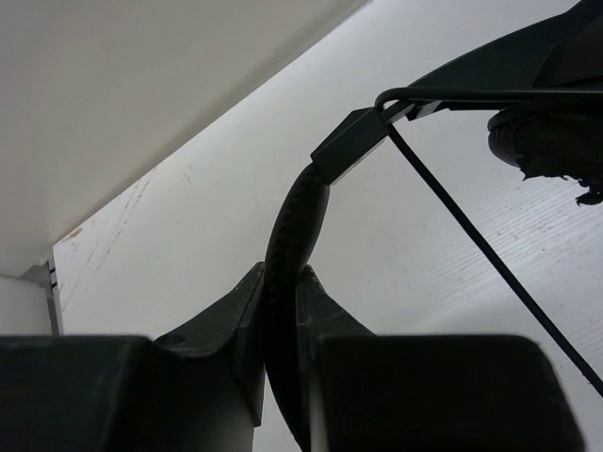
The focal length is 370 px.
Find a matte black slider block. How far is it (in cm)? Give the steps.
Position in the image: (361, 131)
Endpoints: (319, 173), (379, 114)
Size in pixels = sqrt((379 - 319)**2 + (173 - 114)**2) = 84 px
Physical size ~ 2.6 cm
Distance = focal length * physical size / size in pixels = 370 * 2.6 / 84 = 11.5 cm
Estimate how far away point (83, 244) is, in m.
0.596
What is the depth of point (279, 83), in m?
0.522
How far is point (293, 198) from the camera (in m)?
0.121
